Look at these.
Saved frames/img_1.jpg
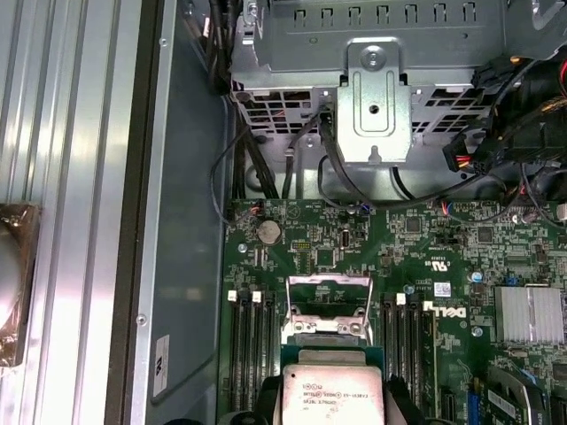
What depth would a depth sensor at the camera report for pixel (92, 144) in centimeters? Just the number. 34.2
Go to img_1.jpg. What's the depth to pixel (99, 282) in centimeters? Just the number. 33.2
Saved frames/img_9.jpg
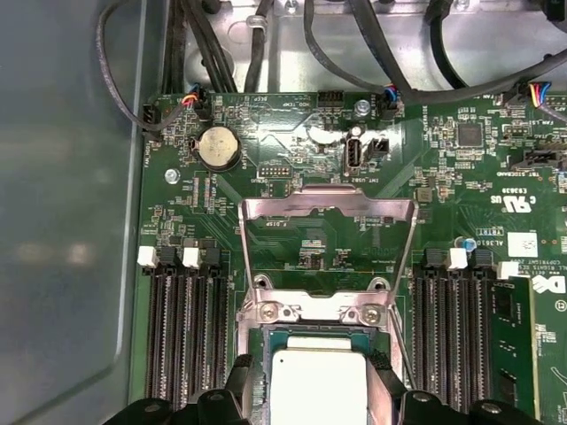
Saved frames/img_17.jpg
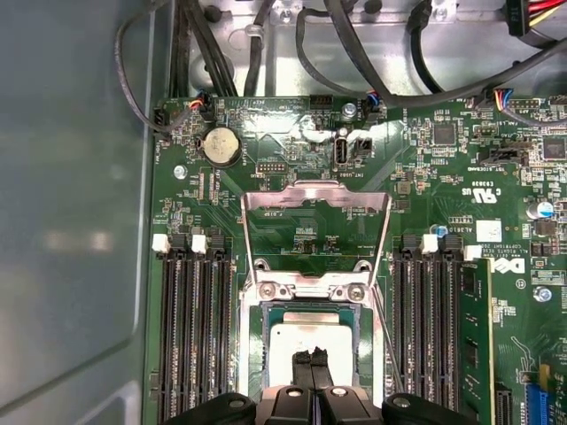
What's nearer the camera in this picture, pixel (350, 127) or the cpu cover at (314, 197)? cpu cover at (314, 197)
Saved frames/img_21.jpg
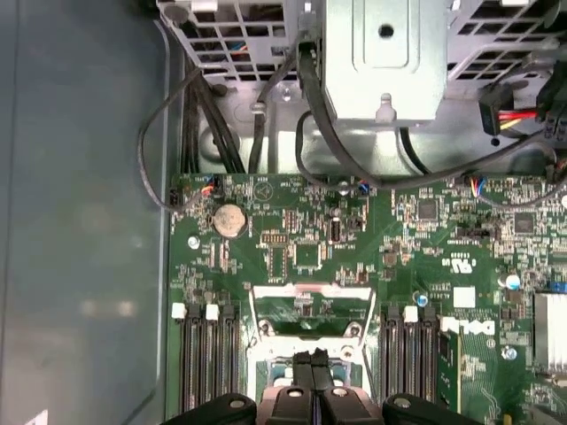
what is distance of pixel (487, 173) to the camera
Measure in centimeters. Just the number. 22.0
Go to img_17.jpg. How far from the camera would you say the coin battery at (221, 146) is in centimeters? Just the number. 19.2
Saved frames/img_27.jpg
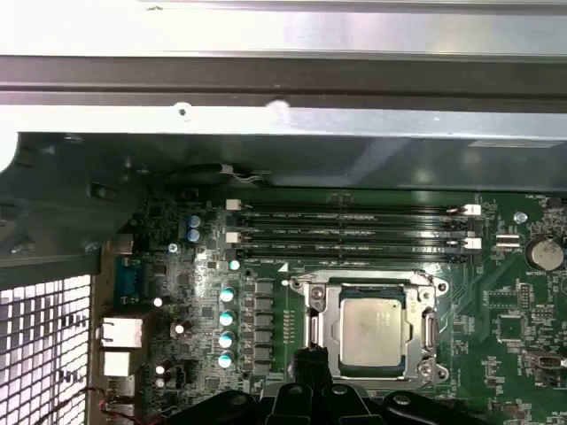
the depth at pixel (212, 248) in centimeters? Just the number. 23.1
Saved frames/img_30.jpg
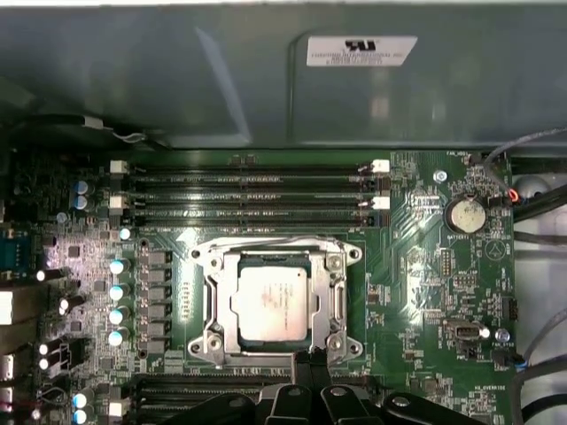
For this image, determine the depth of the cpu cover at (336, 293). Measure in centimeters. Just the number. 20.2
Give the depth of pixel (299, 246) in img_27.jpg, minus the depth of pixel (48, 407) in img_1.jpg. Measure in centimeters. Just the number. -9.6
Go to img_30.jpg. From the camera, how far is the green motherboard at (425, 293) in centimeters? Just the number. 20.8
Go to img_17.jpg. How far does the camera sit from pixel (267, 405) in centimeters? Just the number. 9.5
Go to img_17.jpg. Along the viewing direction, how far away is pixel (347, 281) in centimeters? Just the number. 18.2
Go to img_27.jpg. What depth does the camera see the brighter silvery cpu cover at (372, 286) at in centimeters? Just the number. 22.6
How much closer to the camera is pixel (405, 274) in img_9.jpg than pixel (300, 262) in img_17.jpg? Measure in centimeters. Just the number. 2.6
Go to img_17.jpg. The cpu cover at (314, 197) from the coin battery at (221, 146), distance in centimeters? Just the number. 7.7
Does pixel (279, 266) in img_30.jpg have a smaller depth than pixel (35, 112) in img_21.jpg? no
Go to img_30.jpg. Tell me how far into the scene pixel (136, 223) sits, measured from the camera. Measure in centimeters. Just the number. 20.4
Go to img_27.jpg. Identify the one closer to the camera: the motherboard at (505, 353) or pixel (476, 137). pixel (476, 137)
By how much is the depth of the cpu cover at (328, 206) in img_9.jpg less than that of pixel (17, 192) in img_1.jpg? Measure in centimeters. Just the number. 16.7
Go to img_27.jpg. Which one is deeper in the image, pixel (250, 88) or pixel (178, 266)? pixel (178, 266)
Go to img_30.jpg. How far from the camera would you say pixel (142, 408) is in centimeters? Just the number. 20.1
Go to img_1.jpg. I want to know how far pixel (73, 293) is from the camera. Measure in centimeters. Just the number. 32.8
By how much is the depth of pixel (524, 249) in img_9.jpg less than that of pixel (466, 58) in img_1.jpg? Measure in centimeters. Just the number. 2.8
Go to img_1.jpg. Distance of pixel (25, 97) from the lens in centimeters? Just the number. 33.6
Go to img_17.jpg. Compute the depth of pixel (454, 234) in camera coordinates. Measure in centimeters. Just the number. 18.7
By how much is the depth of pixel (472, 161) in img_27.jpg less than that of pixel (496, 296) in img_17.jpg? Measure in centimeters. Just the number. 2.7
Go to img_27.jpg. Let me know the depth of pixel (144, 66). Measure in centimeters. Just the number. 8.5
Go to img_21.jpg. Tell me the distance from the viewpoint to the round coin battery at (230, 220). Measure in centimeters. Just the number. 21.7
